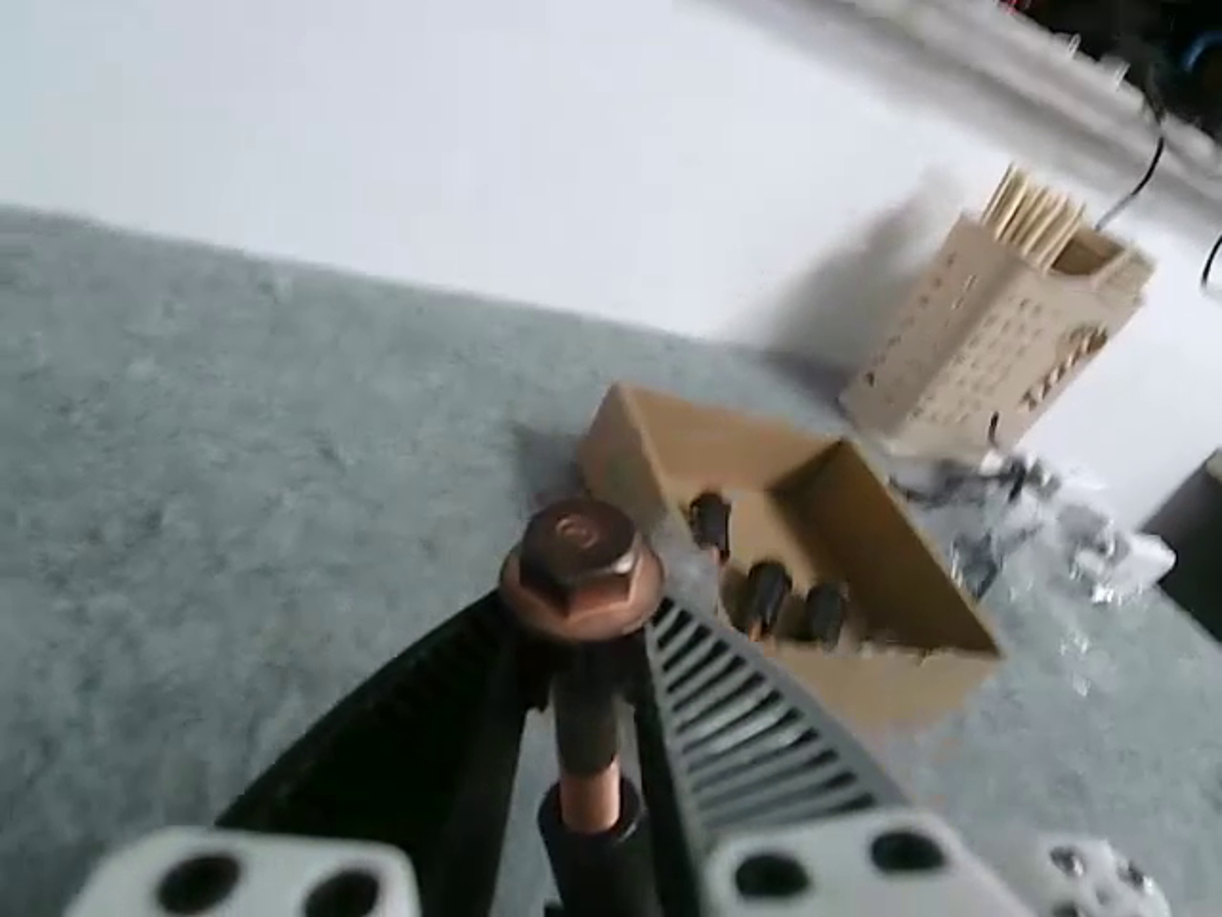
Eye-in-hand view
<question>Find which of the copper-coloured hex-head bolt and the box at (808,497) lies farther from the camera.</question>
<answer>Probably the box.</answer>
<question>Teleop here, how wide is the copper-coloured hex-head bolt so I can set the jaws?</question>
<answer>It's about 20mm across.</answer>
